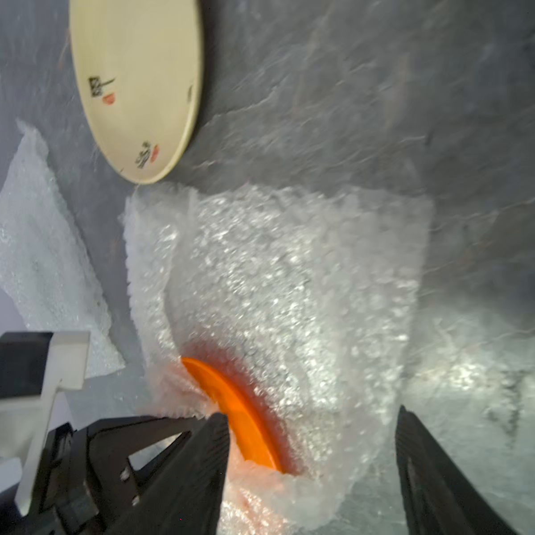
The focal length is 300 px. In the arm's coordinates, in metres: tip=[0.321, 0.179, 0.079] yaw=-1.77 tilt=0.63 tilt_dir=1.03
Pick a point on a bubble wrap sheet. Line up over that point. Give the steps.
Bubble wrap sheet: at (275, 279)
Going straight down, the gripper lands at: (383, 343)
Gap right in the picture ≈ -0.068 m
Gap up in the picture ≈ 0.019 m
Picture right, in the arm's axes = (cos(yaw), sin(yaw)) = (cos(-1.77), sin(-1.77)) = (-0.198, -0.980)
Picture up, in the arm's axes = (-sin(yaw), cos(yaw)) = (0.980, -0.198)
Move = gap right * picture right + gap up * picture up = -0.068 * (-0.198, -0.980) + 0.019 * (0.980, -0.198) = (0.032, 0.063) m
Target = tip + move = (0.321, 0.179) + (0.032, 0.063) = (0.353, 0.242) m
Length of the move = sqrt(0.032^2 + 0.063^2) = 0.071 m
Lined up before moving (within 0.02 m)? 0.071 >= 0.02, so no
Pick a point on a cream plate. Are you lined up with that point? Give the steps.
Cream plate: at (135, 39)
Going straight down, the gripper lands at: (383, 343)
Gap right in the picture ≈ -0.188 m
Gap up in the picture ≈ 0.159 m
Picture right, in the arm's axes = (cos(yaw), sin(yaw)) = (cos(-1.77), sin(-1.77)) = (-0.198, -0.980)
Picture up, in the arm's axes = (-sin(yaw), cos(yaw)) = (0.980, -0.198)
Move = gap right * picture right + gap up * picture up = -0.188 * (-0.198, -0.980) + 0.159 * (0.980, -0.198) = (0.193, 0.153) m
Target = tip + move = (0.321, 0.179) + (0.193, 0.153) = (0.514, 0.332) m
Length of the move = sqrt(0.193^2 + 0.153^2) = 0.246 m
Lined up (within 0.02 m)? 0.246 >= 0.02, so no
